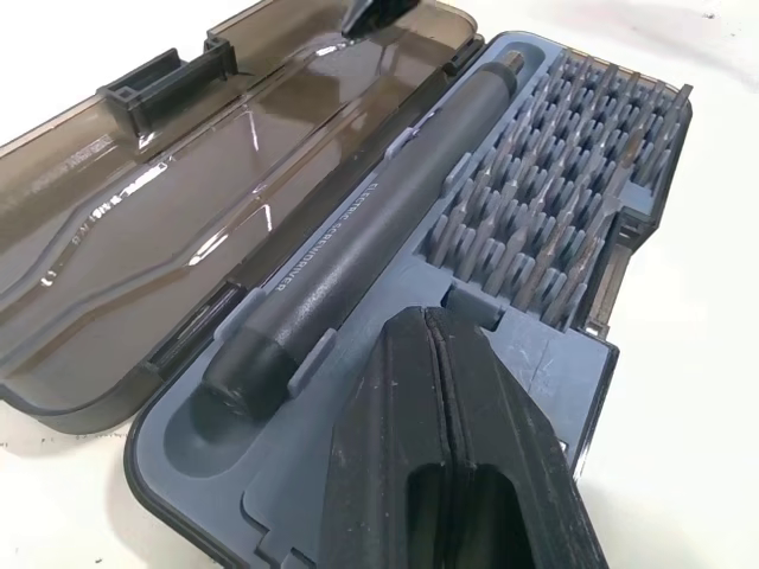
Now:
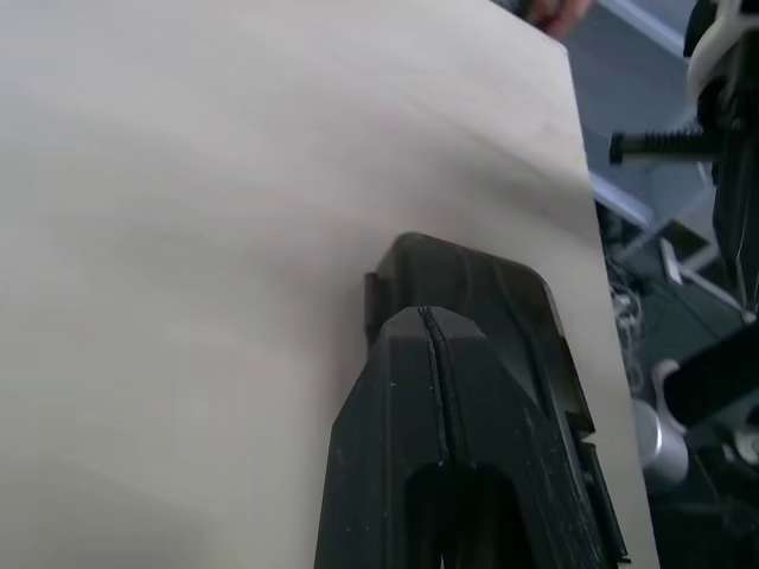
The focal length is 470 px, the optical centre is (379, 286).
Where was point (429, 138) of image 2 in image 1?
out of view
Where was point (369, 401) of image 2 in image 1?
on the gripper
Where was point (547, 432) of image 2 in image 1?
on the gripper
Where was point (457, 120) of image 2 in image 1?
out of view
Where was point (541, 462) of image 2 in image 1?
on the gripper
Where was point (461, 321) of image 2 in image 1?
on the gripper
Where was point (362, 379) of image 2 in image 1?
on the gripper
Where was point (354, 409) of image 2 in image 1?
on the gripper
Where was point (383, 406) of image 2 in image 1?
on the gripper
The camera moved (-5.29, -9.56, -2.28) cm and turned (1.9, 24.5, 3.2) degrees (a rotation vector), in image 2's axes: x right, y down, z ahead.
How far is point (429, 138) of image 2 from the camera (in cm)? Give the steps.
Match in image 1: out of view, so can't triangulate
Estimated depth ≈ 28.7 cm
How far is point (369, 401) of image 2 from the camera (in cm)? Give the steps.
Match in image 1: it moves with the camera, so can't triangulate
Estimated depth ≈ 6.6 cm
